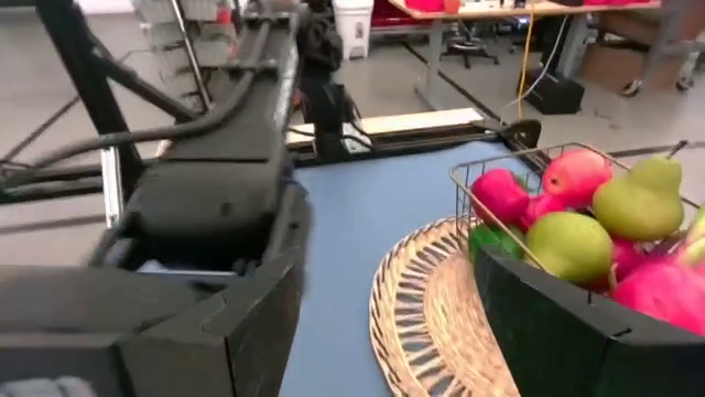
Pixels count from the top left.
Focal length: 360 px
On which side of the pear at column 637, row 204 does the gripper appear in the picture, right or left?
Left
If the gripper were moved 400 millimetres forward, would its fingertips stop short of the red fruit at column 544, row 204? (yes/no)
No
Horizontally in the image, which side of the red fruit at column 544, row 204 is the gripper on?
Left
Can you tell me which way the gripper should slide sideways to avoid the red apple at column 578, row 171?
Left
